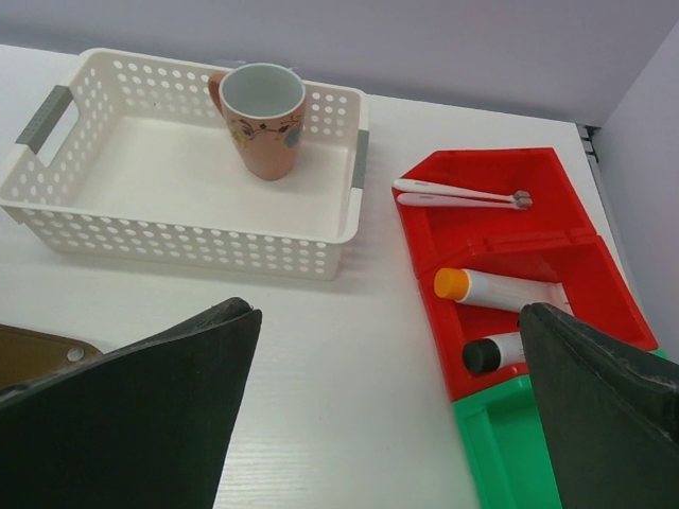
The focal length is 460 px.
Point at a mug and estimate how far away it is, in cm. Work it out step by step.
Location: (257, 94)
Opposite edges: (244, 65), (294, 165)
Size in pixels = sqrt((294 - 244)^2 + (165 - 65)^2) = 112 px
True size ≈ 10.9 cm
Distance from the camera = focal length * true size / size in pixels = 460 * 10.9 / 112 = 44.8 cm
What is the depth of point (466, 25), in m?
0.563
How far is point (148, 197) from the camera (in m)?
0.474
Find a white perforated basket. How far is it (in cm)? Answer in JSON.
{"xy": [144, 193], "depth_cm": 47.6}
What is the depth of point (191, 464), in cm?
10.2
